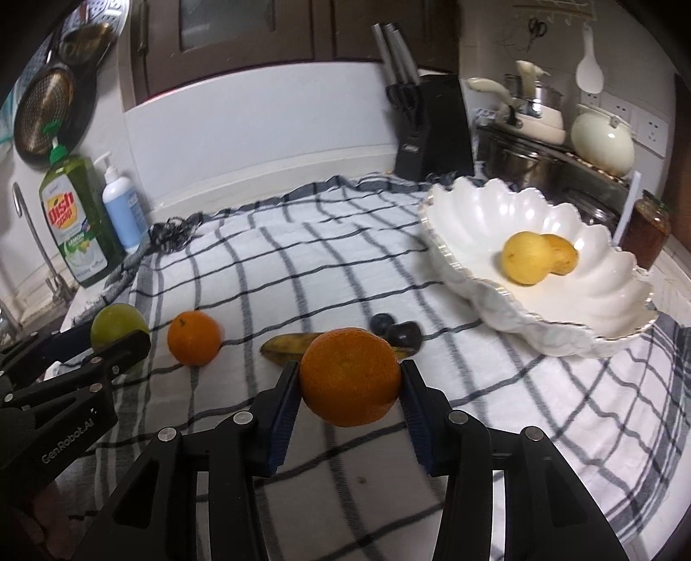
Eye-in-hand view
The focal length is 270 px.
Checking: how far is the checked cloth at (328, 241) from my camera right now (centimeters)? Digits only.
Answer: 32.4
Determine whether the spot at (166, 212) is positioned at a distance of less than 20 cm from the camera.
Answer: No.
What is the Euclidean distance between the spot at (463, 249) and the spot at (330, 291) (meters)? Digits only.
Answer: 0.160
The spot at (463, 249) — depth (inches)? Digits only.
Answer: 11.2
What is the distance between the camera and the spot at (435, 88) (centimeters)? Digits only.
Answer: 33.9
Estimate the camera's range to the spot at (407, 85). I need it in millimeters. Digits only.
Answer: 337
